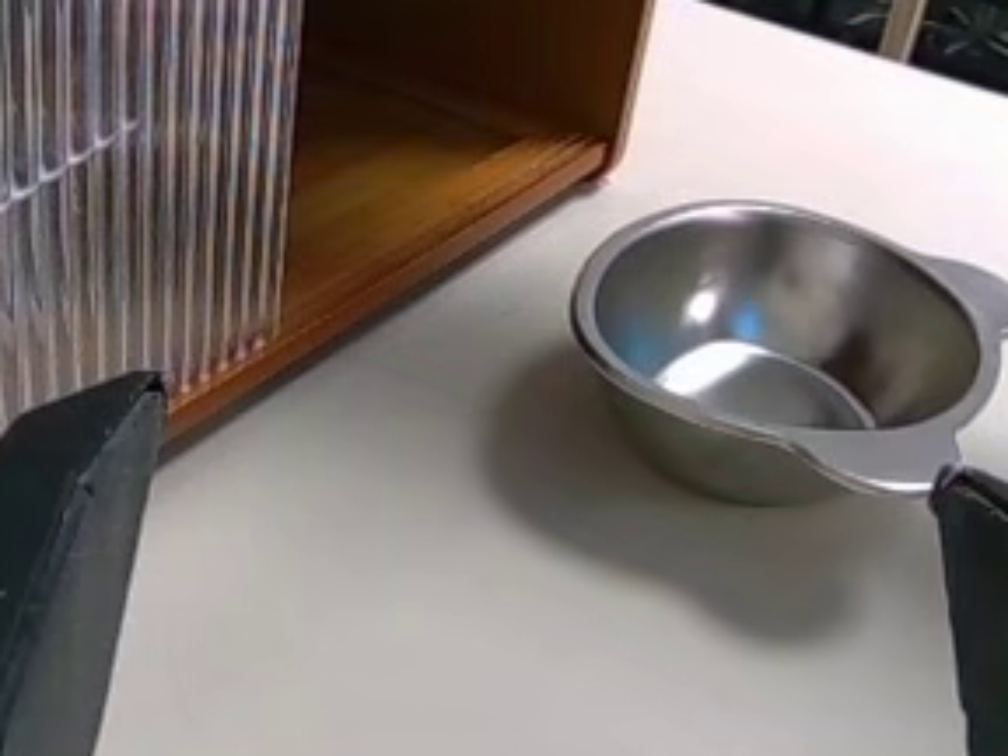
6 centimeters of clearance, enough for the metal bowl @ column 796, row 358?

No

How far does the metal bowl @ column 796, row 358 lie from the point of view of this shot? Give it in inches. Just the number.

17.3

